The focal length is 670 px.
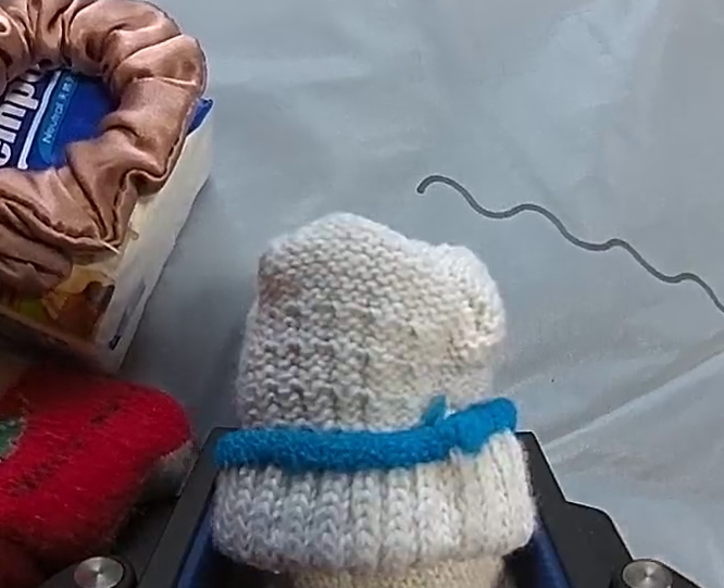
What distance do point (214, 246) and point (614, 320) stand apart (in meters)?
0.09

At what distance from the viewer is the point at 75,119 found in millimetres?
109

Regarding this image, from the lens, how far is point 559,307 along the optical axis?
14.7cm

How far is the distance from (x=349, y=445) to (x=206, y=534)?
0.082 ft

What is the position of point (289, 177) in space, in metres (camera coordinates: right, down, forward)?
(-0.016, -0.026, 0.148)

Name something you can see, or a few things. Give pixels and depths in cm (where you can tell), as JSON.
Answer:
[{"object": "brown scrunchie", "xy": [16, 162]}, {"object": "tissue pack", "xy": [134, 228], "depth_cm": 10.9}]

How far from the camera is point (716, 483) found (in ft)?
0.45

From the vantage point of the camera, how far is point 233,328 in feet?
0.44

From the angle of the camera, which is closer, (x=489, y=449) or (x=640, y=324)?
(x=489, y=449)

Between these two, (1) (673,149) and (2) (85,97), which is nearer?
(2) (85,97)

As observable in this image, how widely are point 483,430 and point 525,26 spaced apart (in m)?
0.13

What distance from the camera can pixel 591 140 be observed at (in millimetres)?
167

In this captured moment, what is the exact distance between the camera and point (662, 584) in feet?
0.24

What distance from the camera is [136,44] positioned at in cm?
10.8

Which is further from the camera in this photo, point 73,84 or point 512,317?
point 512,317

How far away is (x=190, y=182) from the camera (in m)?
0.13

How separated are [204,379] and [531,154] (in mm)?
96

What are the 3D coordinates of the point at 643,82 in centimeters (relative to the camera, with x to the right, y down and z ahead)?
(8.4, -6.3, 17.9)
